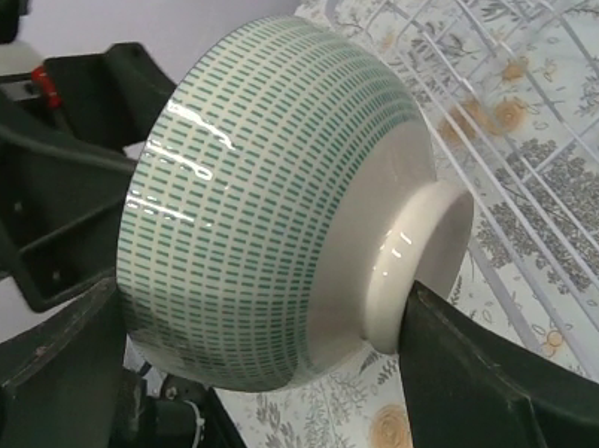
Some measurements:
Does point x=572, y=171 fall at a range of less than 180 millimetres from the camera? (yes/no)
no
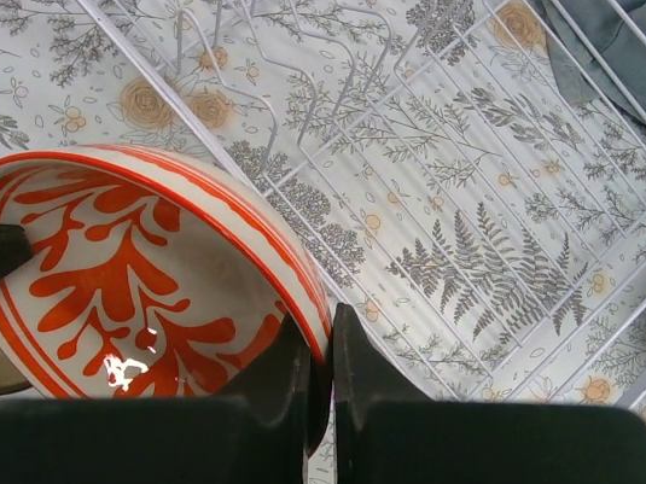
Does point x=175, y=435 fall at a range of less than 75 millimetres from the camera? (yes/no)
yes
